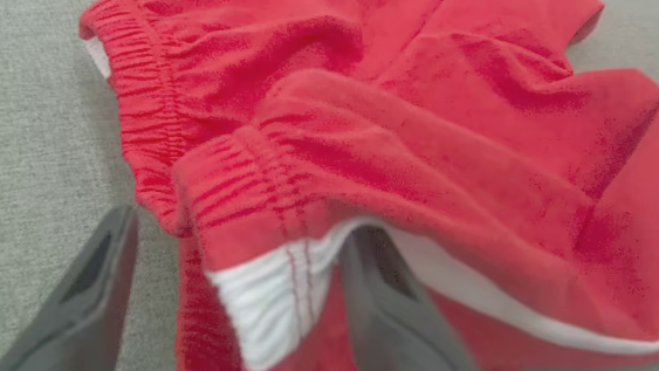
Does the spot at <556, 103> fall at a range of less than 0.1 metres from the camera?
no
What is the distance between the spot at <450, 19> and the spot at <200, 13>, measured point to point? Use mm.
129
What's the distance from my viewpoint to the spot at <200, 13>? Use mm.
213
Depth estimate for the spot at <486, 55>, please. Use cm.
25.8
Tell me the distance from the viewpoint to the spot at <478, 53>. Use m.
0.257
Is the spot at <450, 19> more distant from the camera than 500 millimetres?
no
